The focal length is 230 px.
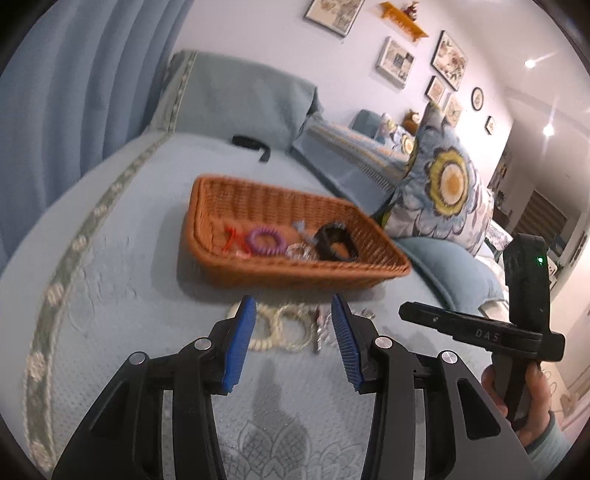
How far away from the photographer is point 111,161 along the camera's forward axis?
425mm

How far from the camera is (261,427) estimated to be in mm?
129

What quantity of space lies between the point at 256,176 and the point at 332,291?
0.43 meters

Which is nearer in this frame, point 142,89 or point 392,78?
point 142,89

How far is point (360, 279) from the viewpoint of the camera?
275 mm

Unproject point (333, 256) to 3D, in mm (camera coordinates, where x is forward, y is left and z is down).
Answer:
(295, -51, 16)

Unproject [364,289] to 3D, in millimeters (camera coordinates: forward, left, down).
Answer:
(319, -102, 66)

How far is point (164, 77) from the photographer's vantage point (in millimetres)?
773

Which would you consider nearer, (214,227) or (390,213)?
(214,227)

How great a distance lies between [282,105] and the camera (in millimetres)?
1021

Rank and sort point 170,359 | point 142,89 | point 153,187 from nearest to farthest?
point 170,359 < point 153,187 < point 142,89

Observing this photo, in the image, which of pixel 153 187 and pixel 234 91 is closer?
pixel 153 187

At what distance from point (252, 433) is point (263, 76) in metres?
1.28

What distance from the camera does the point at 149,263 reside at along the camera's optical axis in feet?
0.72

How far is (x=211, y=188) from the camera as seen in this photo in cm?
30.8

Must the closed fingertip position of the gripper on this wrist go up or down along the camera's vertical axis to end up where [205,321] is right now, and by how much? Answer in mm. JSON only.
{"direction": "down", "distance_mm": 37}

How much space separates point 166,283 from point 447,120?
2.226 feet

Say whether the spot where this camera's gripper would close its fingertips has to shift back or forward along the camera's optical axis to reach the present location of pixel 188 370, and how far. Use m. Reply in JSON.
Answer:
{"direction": "back", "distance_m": 0.072}

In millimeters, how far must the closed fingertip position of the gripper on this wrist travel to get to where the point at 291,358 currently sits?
93

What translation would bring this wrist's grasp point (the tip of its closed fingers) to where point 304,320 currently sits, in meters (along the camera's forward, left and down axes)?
(0.102, -0.011, 0.046)

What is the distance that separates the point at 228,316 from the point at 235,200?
188 millimetres

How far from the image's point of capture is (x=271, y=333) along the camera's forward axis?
0.21 m

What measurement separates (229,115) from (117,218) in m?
0.91

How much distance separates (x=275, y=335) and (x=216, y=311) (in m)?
0.06

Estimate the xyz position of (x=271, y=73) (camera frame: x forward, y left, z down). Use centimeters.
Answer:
(92.4, 12.0, -87.9)

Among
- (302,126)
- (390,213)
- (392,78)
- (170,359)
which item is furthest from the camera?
(392,78)

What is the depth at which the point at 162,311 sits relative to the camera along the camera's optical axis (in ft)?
0.59
